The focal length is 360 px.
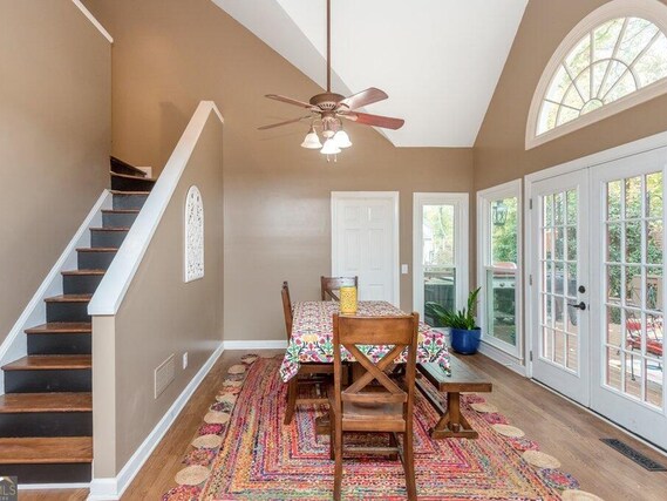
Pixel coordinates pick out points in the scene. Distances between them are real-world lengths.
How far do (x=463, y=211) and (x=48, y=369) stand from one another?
4.83 m

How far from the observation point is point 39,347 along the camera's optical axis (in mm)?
2596

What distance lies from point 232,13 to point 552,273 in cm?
482

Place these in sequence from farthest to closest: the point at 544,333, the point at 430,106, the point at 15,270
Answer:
the point at 430,106 > the point at 544,333 > the point at 15,270

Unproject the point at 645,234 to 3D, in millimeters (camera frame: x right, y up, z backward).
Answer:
(2153, 114, -2597)

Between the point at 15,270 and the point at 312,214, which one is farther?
the point at 312,214

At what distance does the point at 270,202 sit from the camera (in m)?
4.84

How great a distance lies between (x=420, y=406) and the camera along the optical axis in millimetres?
3151

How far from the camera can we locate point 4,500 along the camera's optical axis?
6.09 feet

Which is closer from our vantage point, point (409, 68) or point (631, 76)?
point (631, 76)

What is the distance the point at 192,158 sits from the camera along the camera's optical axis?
3.37 metres

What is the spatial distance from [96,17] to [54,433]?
5.03 metres

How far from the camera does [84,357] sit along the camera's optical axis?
2.52 metres

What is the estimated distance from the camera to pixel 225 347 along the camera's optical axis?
4.77 meters

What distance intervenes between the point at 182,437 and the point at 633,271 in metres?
3.47

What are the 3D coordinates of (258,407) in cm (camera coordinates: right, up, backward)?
(-64, -133, -303)

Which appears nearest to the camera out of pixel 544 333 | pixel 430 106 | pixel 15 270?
pixel 15 270

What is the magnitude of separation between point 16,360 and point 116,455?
1.22 m

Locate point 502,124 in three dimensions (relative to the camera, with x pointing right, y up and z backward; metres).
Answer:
(1.96, 1.46, -4.29)

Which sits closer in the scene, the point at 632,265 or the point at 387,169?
the point at 632,265

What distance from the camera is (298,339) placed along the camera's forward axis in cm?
240

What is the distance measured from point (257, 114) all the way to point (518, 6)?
3152 millimetres

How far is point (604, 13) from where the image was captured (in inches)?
114
